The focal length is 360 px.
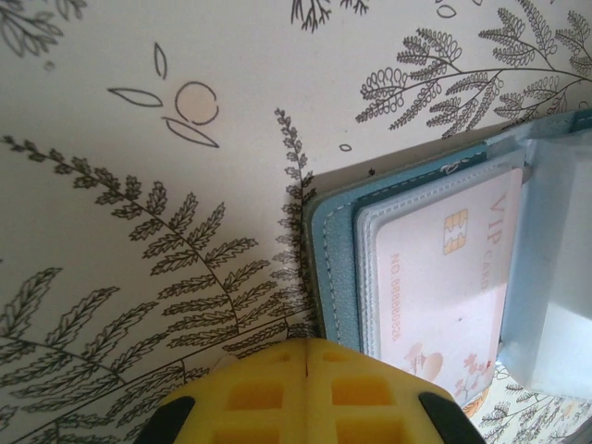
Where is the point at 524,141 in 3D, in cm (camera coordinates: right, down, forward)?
(6.8, -2.4, 10.7)

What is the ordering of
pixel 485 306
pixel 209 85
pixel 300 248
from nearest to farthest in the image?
pixel 209 85, pixel 300 248, pixel 485 306

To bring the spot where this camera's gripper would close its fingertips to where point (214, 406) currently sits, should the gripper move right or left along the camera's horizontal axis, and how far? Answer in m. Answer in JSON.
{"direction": "left", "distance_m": 0.016}

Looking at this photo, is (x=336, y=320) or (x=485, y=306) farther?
(x=485, y=306)

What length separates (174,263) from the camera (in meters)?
0.070

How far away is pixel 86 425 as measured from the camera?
71 millimetres

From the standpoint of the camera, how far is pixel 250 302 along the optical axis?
0.081 m

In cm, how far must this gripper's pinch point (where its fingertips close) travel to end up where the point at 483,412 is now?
12.6

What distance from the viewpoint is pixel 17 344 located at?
6.0 cm

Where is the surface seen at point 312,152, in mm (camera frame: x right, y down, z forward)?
(3, -15, 77)

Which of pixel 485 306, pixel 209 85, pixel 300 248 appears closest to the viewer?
pixel 209 85

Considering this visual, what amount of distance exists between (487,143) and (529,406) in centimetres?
17.5

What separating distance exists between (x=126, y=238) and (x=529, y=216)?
11.5 centimetres

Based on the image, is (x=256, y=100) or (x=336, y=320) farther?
(x=336, y=320)

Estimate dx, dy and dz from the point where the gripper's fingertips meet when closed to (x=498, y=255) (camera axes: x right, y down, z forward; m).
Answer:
(0.059, -0.024, 0.015)

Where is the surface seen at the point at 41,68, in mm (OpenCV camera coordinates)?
(-37, -22, 50)

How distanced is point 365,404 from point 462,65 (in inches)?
3.27

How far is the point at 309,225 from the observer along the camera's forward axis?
79mm

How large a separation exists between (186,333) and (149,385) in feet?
0.044

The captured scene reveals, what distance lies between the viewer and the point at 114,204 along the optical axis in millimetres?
61

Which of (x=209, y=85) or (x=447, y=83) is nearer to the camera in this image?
(x=209, y=85)

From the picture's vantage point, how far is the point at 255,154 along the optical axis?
71mm

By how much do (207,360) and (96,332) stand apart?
0.025 meters

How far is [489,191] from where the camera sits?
0.319 feet

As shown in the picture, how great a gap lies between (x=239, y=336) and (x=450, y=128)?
0.247 feet

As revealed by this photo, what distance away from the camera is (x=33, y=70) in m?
0.050

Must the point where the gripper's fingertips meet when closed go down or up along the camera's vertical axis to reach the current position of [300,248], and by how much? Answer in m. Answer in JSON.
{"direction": "up", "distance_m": 0.028}
